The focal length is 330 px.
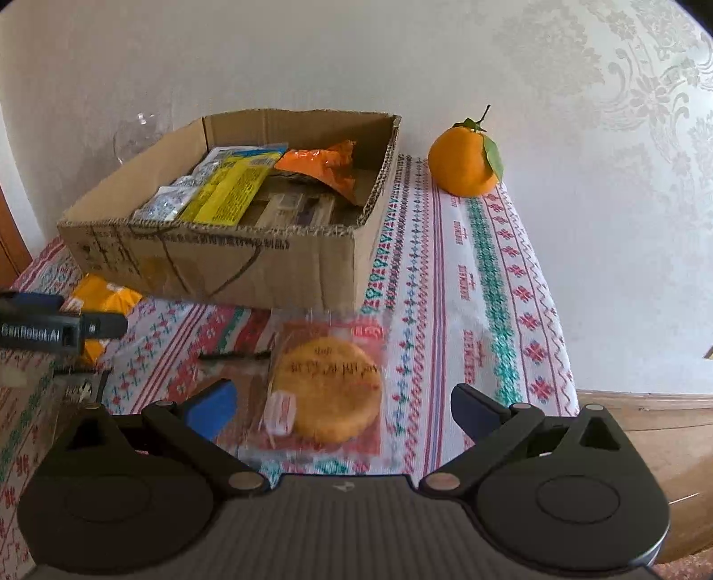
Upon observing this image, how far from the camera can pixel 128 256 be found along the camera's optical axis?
7.48 inches

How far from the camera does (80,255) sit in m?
0.200

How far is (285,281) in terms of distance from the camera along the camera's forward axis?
7.19 inches

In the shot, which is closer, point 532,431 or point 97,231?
point 532,431

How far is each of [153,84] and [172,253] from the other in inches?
16.31

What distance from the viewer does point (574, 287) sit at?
500 millimetres

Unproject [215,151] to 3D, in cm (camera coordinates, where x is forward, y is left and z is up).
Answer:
(36.9, 17.6, 17.7)

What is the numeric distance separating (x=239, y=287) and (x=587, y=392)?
0.881 metres

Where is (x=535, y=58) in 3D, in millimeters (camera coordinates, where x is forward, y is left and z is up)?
(294, -223, 288)

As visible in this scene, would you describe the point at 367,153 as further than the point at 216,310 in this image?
Yes

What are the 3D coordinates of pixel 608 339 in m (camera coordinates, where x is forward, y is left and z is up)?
(0.563, -0.544, -0.098)

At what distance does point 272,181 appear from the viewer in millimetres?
310

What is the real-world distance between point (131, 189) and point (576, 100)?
0.534m

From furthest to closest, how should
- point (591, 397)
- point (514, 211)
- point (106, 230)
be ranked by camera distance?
1. point (591, 397)
2. point (514, 211)
3. point (106, 230)

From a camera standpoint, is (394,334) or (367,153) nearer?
(394,334)

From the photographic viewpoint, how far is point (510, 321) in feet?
0.707

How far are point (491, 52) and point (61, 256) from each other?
1.835ft

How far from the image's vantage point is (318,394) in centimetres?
15.1

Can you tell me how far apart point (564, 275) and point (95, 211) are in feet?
2.117

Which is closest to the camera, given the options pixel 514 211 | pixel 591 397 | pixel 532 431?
pixel 532 431

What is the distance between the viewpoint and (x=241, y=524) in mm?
41

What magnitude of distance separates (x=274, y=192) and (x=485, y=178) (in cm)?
21.8

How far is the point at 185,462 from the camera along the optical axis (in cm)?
6.1
